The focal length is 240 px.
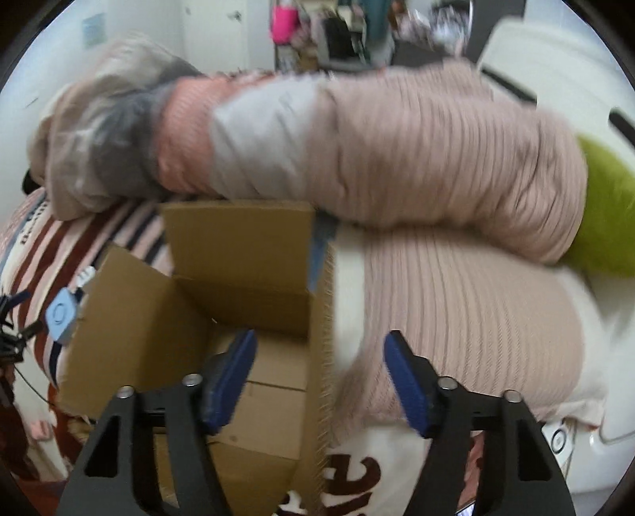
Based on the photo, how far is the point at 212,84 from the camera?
278mm

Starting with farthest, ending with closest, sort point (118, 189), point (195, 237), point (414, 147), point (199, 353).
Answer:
point (118, 189) → point (199, 353) → point (414, 147) → point (195, 237)

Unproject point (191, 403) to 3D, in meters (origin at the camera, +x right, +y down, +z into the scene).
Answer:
(-0.040, 0.043, 0.062)

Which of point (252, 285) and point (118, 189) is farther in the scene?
point (118, 189)

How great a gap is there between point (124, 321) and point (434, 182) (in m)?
0.327

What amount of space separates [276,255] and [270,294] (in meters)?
0.041

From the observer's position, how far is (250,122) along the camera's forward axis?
252 millimetres

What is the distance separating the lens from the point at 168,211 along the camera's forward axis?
174 millimetres

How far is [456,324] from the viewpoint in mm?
203

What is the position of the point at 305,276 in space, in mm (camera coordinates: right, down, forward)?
(-10, 5, 196)

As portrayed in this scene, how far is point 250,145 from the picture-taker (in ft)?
0.851

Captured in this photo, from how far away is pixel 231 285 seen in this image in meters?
0.211

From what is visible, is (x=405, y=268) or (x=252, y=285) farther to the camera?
(x=405, y=268)

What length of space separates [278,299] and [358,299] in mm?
133

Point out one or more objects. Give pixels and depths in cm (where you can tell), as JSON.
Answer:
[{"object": "green cushion", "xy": [607, 222]}, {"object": "open cardboard box", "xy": [246, 301], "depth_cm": 23.0}, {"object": "pink ribbed cover", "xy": [457, 309], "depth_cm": 21.3}]

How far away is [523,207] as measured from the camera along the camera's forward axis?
0.728 ft

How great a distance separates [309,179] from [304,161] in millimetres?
23

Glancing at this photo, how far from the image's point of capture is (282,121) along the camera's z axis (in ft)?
0.801
